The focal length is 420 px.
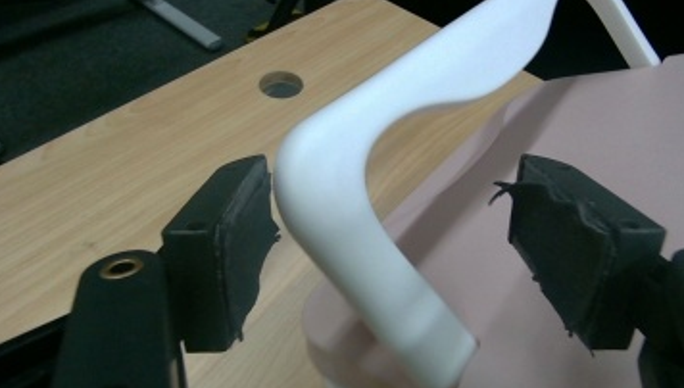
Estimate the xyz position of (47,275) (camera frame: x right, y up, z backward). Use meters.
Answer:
(-0.222, -0.062, -0.324)

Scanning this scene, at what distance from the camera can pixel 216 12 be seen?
1.764m

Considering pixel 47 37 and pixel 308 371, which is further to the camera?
pixel 47 37

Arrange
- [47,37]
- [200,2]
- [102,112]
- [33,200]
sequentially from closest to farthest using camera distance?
1. [33,200]
2. [102,112]
3. [47,37]
4. [200,2]

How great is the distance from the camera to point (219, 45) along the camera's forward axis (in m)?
1.612

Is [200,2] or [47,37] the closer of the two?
[47,37]

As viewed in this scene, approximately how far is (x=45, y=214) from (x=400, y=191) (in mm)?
305

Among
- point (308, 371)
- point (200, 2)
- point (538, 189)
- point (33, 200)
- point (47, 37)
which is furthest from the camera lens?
point (200, 2)

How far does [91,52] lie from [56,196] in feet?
4.737

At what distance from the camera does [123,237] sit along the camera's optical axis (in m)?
0.348

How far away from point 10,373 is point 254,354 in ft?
0.808

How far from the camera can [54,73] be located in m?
1.466

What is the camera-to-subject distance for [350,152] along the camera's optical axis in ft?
0.338

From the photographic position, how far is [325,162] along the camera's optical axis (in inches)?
4.01

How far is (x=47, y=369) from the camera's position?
0.217 feet

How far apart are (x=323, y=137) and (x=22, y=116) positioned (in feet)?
5.249

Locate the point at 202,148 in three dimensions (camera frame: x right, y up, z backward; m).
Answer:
(-0.135, 0.044, -0.414)

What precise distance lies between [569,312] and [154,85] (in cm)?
159.9

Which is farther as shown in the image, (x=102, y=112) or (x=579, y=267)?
(x=102, y=112)

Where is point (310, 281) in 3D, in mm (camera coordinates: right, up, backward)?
(-25, -69, -333)

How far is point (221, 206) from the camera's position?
0.084 meters

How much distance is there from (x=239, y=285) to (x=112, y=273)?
23 mm

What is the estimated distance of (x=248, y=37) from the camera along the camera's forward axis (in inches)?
64.96
